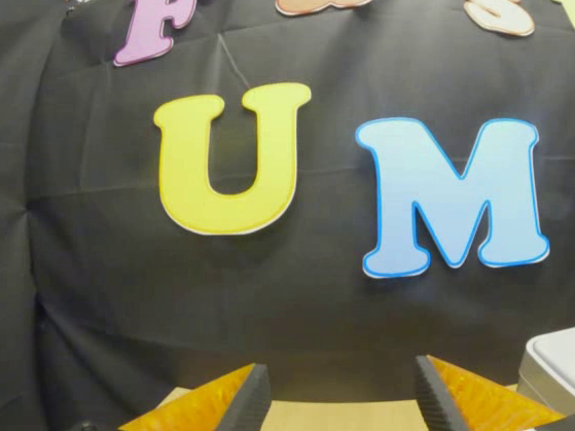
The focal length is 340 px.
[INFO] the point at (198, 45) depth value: 66.6 cm
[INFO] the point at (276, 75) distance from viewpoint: 62.6 cm
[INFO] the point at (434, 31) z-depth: 56.0 cm
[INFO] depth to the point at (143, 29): 70.3 cm
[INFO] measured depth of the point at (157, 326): 67.6 cm
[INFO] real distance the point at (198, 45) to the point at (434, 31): 54.1 cm
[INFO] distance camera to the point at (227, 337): 64.2 cm
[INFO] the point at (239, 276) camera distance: 63.5 cm
